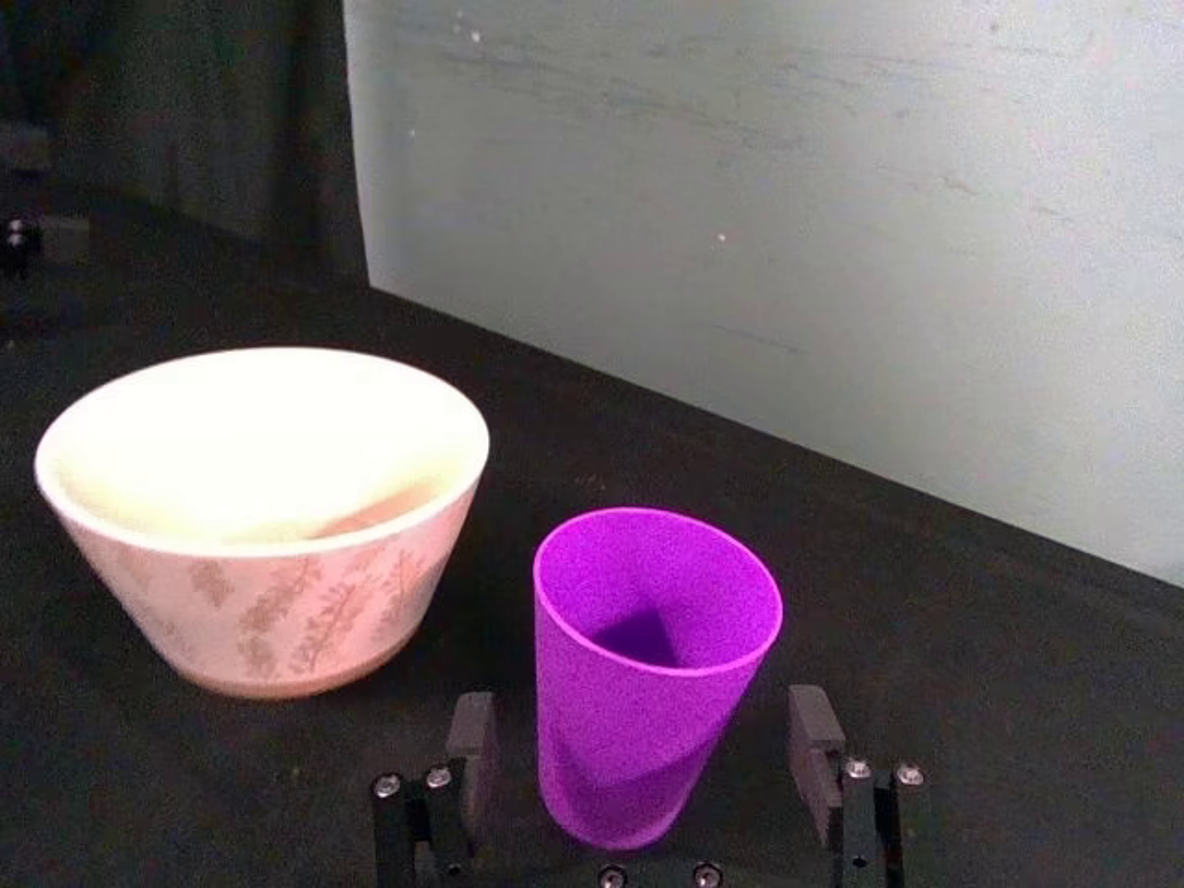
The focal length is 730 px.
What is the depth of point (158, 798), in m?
0.210
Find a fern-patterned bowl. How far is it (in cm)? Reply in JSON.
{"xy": [265, 500], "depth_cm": 29.6}
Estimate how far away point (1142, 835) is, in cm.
24.4
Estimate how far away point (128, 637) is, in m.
0.256
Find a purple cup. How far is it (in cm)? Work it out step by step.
Position in the image: (655, 609)
Endpoints: (658, 511), (658, 837)
Span in the image = 837 - 511 = 326 px
Actual span ≈ 9.3 cm
Depth = focal length × actual span / span in the image = 730 × 9.3 / 326 = 20.8 cm
